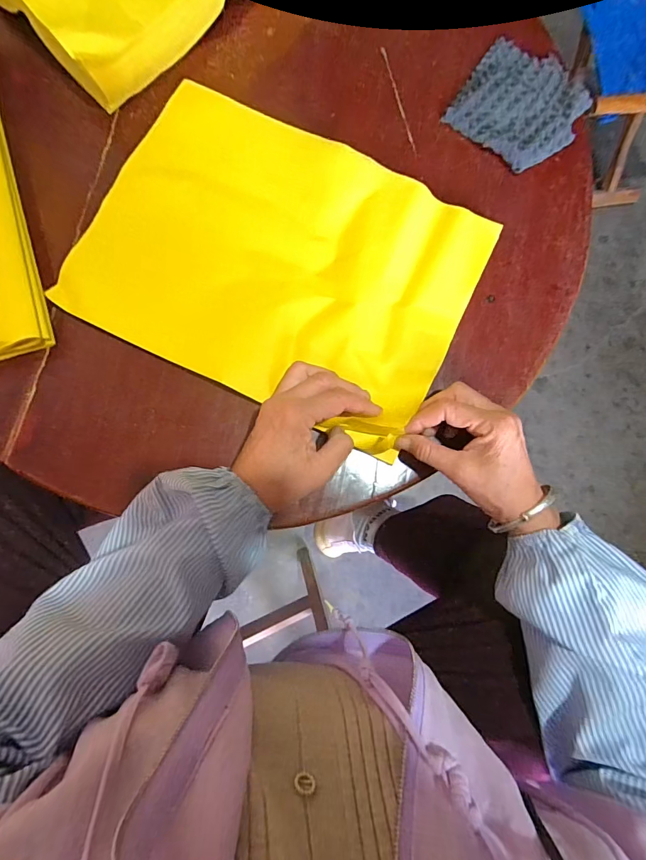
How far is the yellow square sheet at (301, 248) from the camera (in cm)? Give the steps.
Opposite edges: (108, 190), (449, 351)
Real size ≈ 36.4 cm
Size in pixels = √((449 − 108)² + (351 − 190)²) = 377 px
Focal length ≈ 400 px
Distance = focal length × real size / size in pixels = 400 × 36.4 / 377 = 38.6 cm
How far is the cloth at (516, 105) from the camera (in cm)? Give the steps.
Opposite edges: (473, 69), (573, 140)
Real size ≈ 13.2 cm
Size in pixels = √((573 − 473)² + (140 − 69)²) = 123 px
Distance = focal length × real size / size in pixels = 400 × 13.2 / 123 = 42.9 cm
